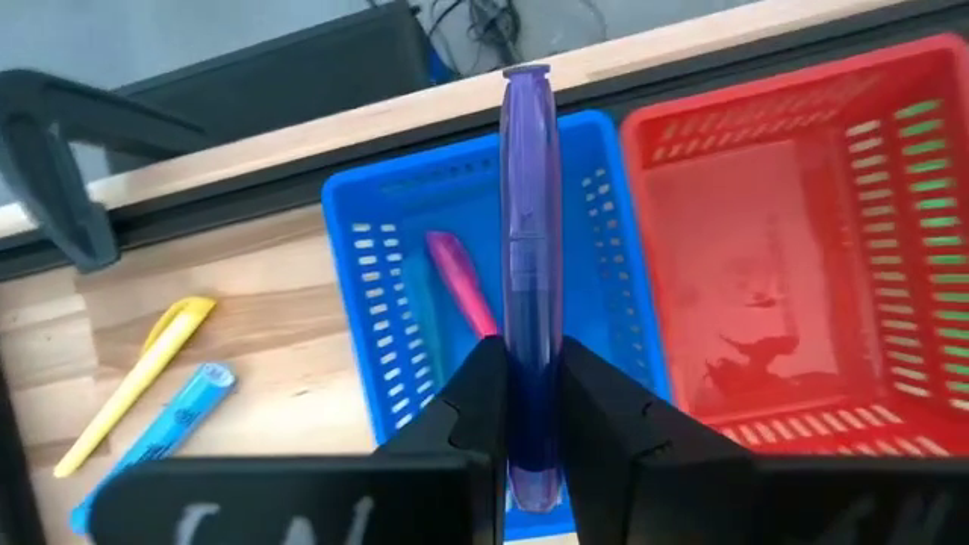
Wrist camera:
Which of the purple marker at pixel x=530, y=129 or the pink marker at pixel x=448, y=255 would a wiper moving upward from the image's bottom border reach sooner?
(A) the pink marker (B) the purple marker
(A) the pink marker
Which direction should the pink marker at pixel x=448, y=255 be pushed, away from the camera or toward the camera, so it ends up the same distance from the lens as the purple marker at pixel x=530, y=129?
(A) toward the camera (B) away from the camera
(A) toward the camera
